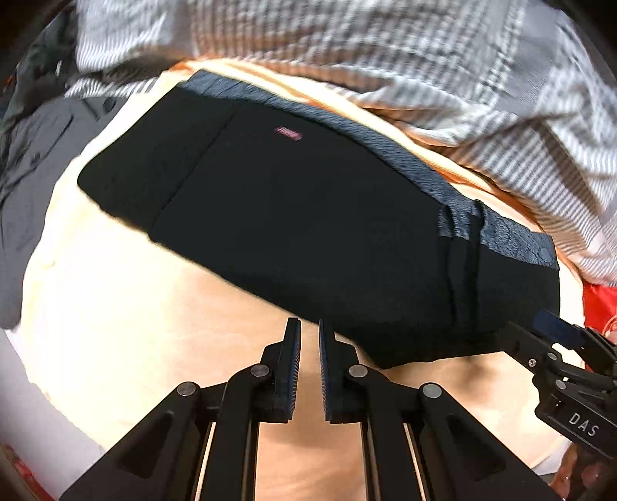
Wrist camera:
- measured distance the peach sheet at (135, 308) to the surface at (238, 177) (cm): 14.1
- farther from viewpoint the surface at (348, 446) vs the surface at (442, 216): surface at (442, 216)
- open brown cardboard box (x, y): Not in view
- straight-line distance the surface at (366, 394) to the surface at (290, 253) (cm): 13.3
